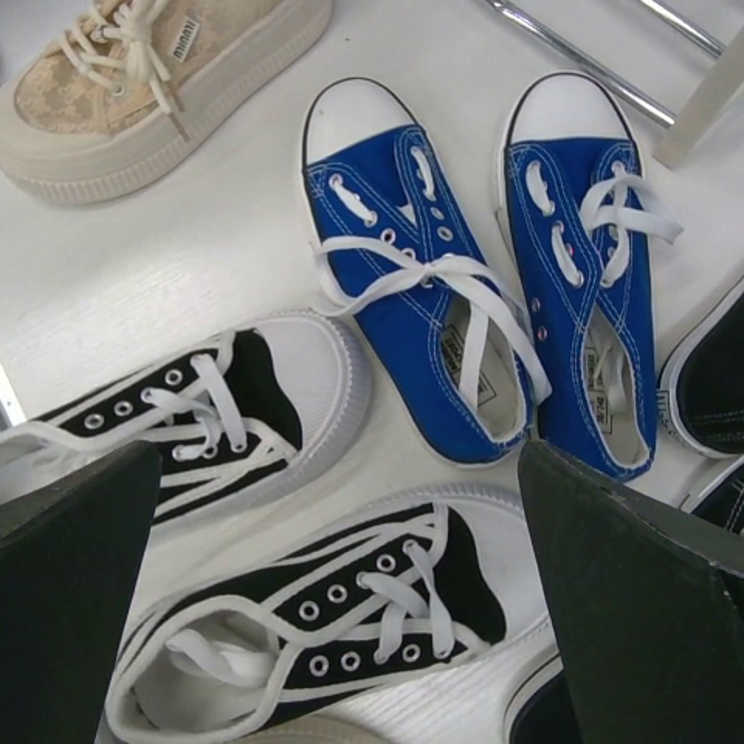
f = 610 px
A hand reaching in from which edge of the photo is more likely to knock the beige sneaker at (146, 76), left or right?
left
If a divider were set up midway between the blue sneaker at (402, 267) and the beige sneaker at (146, 76), which compartment would the blue sneaker at (402, 267) end up in, from the camera's view: right or left?
right
